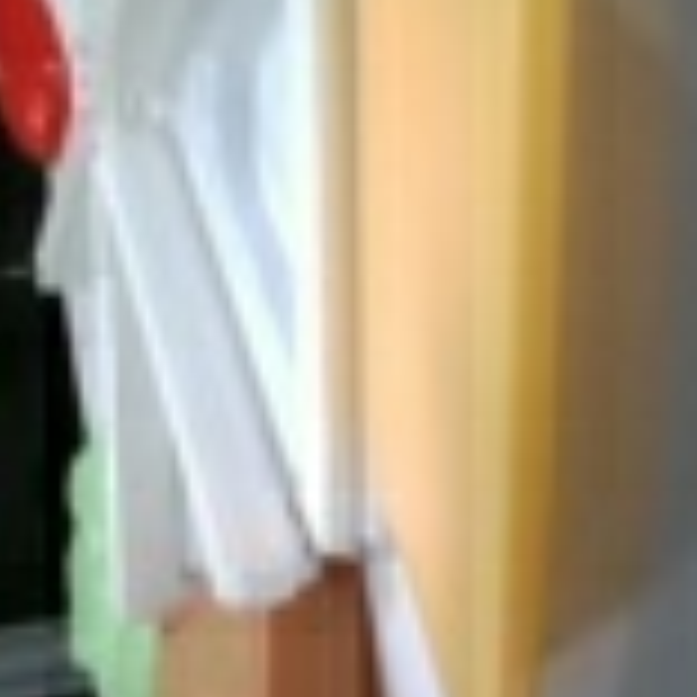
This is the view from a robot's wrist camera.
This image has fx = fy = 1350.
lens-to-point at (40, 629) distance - 23.2in
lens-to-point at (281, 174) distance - 7.2in
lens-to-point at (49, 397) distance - 27.5in
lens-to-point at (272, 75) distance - 7.2in
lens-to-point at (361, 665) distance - 6.5in
